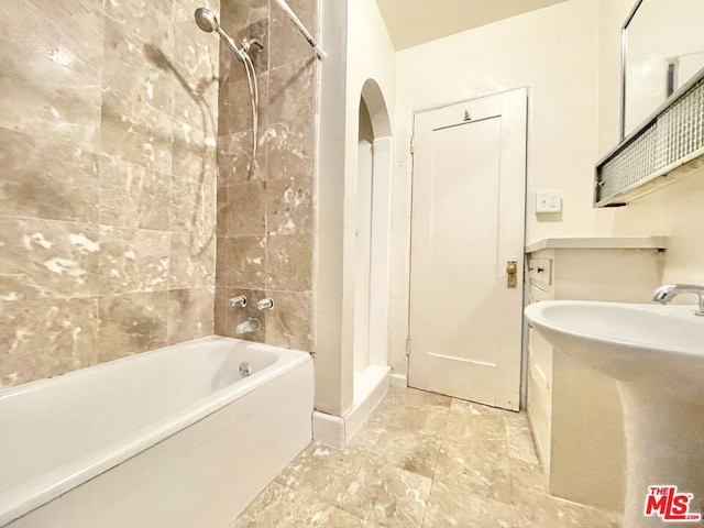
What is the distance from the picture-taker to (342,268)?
1244 mm

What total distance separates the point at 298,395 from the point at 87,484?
729 mm

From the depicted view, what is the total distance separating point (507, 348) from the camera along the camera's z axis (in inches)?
61.9

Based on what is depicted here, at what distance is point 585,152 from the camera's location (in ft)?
4.77

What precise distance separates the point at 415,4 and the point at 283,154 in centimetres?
118

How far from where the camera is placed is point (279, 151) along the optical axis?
1350 millimetres

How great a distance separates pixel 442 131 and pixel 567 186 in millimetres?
771

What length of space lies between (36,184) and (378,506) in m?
1.60

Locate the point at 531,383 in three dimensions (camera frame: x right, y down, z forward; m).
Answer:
(0.90, 0.60, 1.37)

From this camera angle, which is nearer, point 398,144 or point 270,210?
point 270,210

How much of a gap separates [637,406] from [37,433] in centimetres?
167

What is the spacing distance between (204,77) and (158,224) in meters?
0.85

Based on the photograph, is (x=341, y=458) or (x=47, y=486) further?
(x=341, y=458)

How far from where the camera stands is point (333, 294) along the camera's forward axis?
1.26 meters

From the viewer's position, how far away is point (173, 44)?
1.32 metres

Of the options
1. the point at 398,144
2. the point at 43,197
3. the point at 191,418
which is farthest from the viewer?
the point at 398,144

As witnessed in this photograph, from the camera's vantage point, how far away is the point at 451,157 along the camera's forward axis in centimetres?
171

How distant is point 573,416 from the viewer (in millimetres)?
969

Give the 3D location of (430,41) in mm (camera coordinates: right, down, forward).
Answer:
(518, -1467, 1801)

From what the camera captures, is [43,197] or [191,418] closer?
[191,418]

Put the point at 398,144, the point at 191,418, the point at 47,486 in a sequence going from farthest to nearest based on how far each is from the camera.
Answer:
the point at 398,144 > the point at 191,418 > the point at 47,486

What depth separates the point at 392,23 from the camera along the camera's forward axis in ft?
5.52

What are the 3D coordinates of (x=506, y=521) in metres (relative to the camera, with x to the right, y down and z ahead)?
(0.50, 0.84, 0.89)
